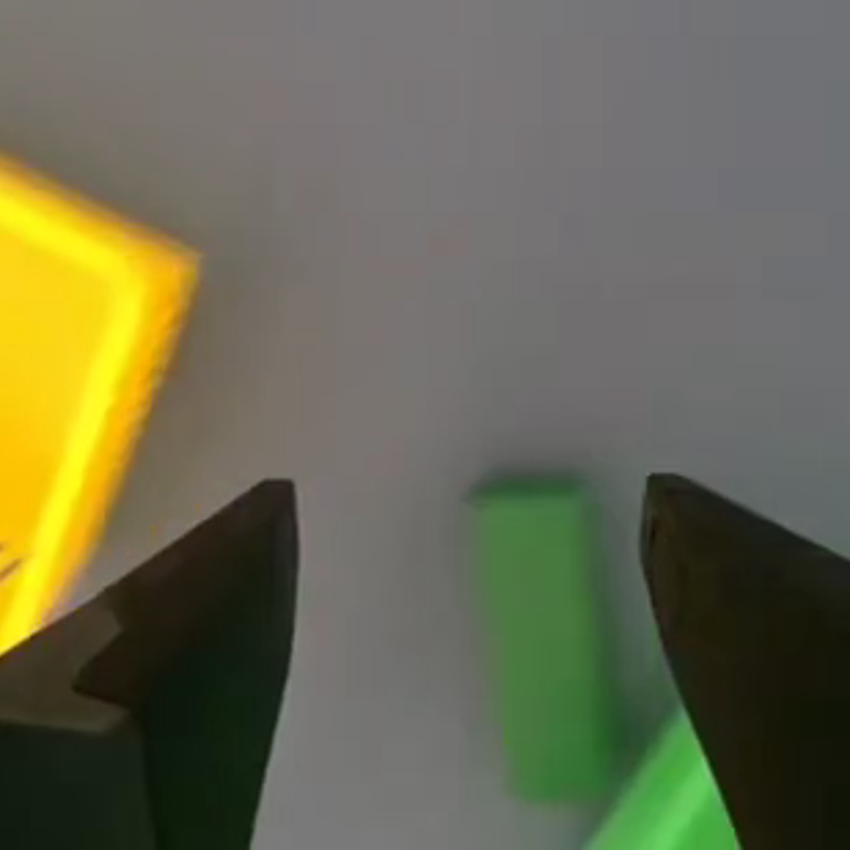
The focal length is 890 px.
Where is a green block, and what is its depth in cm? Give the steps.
Pixel: (532, 510)
Edges: (487, 649), (604, 632)
Apparent size = sqrt((604 - 487)^2 + (649 - 632)^2) = 118 px
Physical size: about 2.7 cm
Distance from the camera = focal length * physical size / apparent size = 890 * 2.7 / 118 = 20.4 cm
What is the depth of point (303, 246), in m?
0.20
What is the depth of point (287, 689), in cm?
23.1
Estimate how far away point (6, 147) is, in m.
0.21
